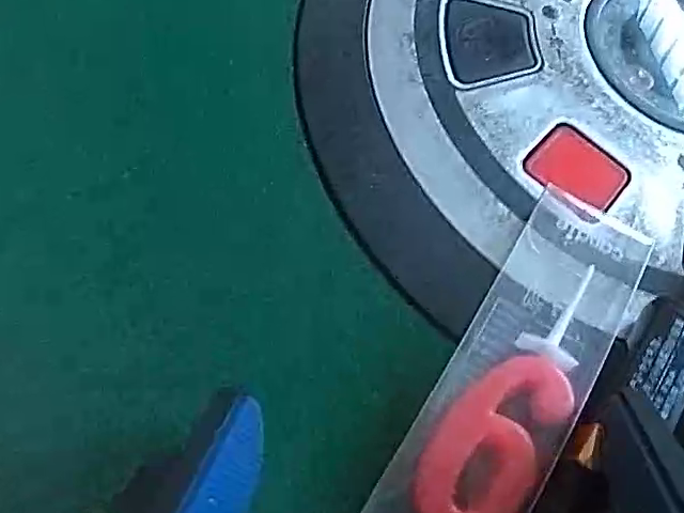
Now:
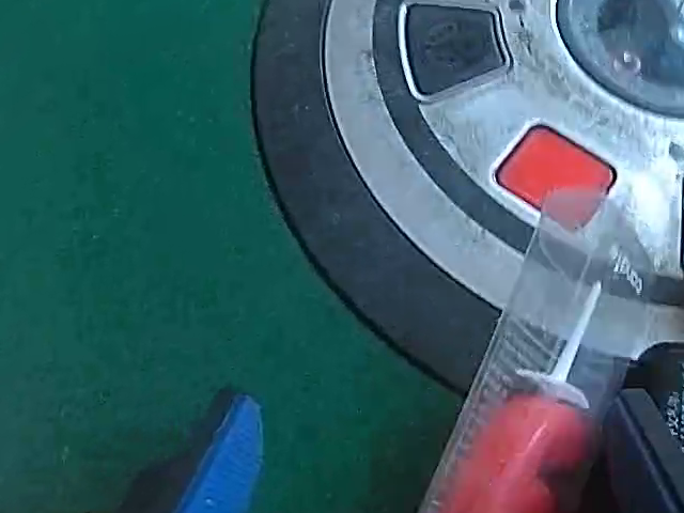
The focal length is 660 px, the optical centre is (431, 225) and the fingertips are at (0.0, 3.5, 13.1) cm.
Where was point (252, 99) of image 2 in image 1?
[295, 66]
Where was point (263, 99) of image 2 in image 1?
[305, 67]
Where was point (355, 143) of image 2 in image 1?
[394, 118]
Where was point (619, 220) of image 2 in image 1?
[631, 217]
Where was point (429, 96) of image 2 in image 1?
[465, 84]
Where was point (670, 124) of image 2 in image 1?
[680, 138]
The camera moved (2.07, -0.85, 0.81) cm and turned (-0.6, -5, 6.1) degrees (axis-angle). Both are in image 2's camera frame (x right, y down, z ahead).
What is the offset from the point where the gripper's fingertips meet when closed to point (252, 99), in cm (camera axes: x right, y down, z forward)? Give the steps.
Same point in image 1: (295, 66)
Lens distortion: small
Corrected for the turn = (295, 66) rotated by (0.6, 5, -6.1) degrees = (338, 73)
Shift in x = 338 − 252 = 86 px
Pixels from centre = 338 − 431 = -93 px
Depth = (focal length × move right − pixels from centre × move ahead) / shift = (660 × 2.07 − (-93) × 0.81) / 86 = (1366.2 − (-75.33)) / 86 = 1441.53 / 86 = 16.8 cm
Right of the camera ≈ -4.8 cm
Down from the camera ≈ -3.4 cm
From the fingertips = (right, down, depth) − fingertips = (-4.8, -3.4, 16.8) − (0.0, 3.5, 13.1) = (-4.8, -6.9, 3.7) cm
Between the fingers? no
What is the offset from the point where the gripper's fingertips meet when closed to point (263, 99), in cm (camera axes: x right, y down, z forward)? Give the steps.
Same point in image 1: (305, 67)
Lens distortion: small
Corrected for the turn = (305, 67) rotated by (0.6, 5, -6.1) degrees = (347, 73)
Shift in x = 347 − 263 = 84 px
Pixels from centre = 347 − 431 = -84 px
Depth = (focal length × move right − pixels from centre × move ahead) / shift = (660 × 2.07 − (-84) × 0.81) / 84 = (1366.2 − (-68.04)) / 84 = 1434.24 / 84 = 17.1 cm
Right of the camera ≈ -4.5 cm
Down from the camera ≈ -3.4 cm
From the fingertips = (right, down, depth) − fingertips = (-4.5, -3.4, 17.1) − (0.0, 3.5, 13.1) = (-4.5, -6.9, 4.0) cm
Between the fingers? no
